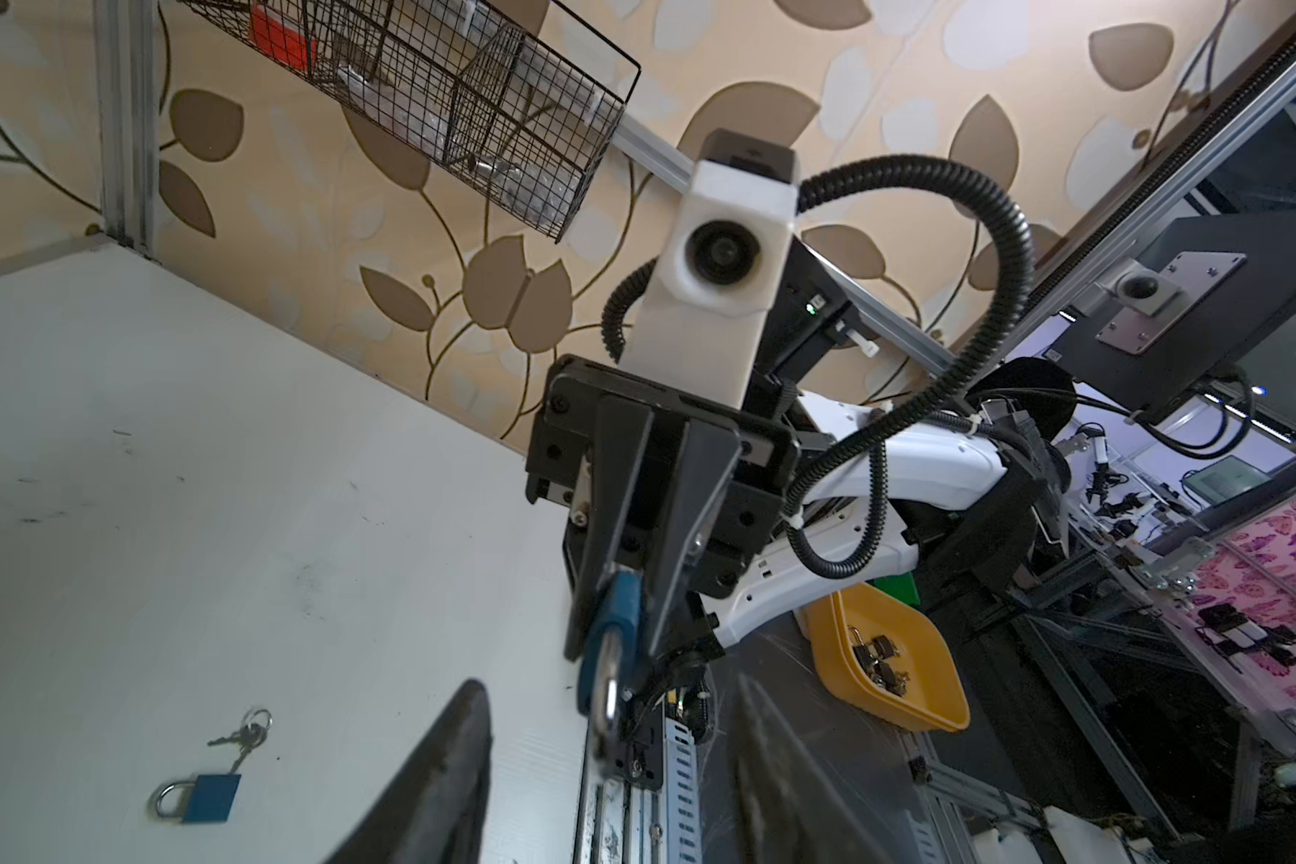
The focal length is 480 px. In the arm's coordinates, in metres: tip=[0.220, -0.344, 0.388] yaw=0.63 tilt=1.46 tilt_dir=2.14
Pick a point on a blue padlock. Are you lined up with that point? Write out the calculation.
Blue padlock: pixel (608, 649)
Where the gripper would land, going straight down: (609, 711)
Offset right in the picture ≈ 0.000 m
Offset up in the picture ≈ 0.011 m
Picture right, in the arm's axes = (cos(yaw), sin(yaw)) = (cos(0.63), sin(0.63)) = (0.808, 0.589)
Picture up, in the arm's axes = (-sin(yaw), cos(yaw)) = (-0.589, 0.808)
Move = offset right × picture right + offset up × picture up = 0.000 × (0.808, 0.589) + 0.011 × (-0.589, 0.808) = (-0.006, 0.009) m
Goal = tip + move = (0.220, -0.344) + (-0.006, 0.009) = (0.214, -0.335) m
Length of the move = √((-0.006)² + 0.009²) = 0.011 m
Lined up (within 0.02 m)? 0.011 < 0.02, so yes
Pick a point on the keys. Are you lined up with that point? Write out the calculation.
Keys: pixel (244, 729)
Where the gripper would land, going straight down: (609, 711)
Offset right in the picture ≈ -0.106 m
Offset up in the picture ≈ 0.132 m (measured in the arm's xy plane; from this camera angle, the point appears below the landing spot)
Picture right, in the arm's axes = (cos(yaw), sin(yaw)) = (cos(0.63), sin(0.63)) = (0.808, 0.589)
Picture up, in the arm's axes = (-sin(yaw), cos(yaw)) = (-0.589, 0.808)
Move = offset right × picture right + offset up × picture up = -0.106 × (0.808, 0.589) + 0.132 × (-0.589, 0.808) = (-0.163, 0.044) m
Goal = tip + move = (0.220, -0.344) + (-0.163, 0.044) = (0.057, -0.300) m
Length of the move = √((-0.163)² + 0.044²) = 0.169 m
Lined up (within 0.02 m)? 0.169 ≥ 0.02, so no
